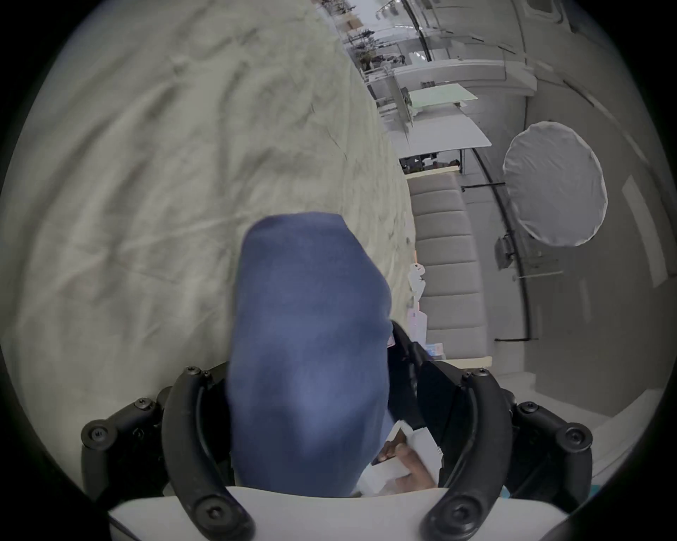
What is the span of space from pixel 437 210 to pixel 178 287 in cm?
122.6

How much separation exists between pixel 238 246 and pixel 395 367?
0.178m

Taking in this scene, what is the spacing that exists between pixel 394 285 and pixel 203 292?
42.9 cm

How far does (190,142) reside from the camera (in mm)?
63

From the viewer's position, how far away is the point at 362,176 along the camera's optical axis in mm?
307

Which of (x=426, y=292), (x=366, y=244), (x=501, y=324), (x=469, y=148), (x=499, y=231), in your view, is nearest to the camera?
(x=366, y=244)

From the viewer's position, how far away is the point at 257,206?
0.350ft

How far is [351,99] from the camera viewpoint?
0.326 metres

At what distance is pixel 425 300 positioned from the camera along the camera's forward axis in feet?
3.079

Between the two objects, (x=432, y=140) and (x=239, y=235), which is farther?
(x=432, y=140)

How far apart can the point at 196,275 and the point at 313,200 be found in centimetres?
11.5

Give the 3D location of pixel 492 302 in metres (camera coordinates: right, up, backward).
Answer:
(5.127, -1.036, -5.374)

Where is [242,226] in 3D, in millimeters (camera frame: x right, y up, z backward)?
(-51, 24, -98)

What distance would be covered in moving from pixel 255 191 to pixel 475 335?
101.7cm

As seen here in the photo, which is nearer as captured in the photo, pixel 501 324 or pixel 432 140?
pixel 432 140

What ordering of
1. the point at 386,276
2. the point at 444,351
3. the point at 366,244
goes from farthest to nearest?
the point at 444,351 → the point at 386,276 → the point at 366,244

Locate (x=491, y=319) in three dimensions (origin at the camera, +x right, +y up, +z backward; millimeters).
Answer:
(5038, -1599, -5277)

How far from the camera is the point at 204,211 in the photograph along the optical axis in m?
0.076

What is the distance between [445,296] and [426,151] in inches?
94.81

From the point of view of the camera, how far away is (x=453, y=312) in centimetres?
85.1

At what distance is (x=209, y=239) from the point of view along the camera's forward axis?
0.080m

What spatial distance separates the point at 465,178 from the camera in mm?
7037
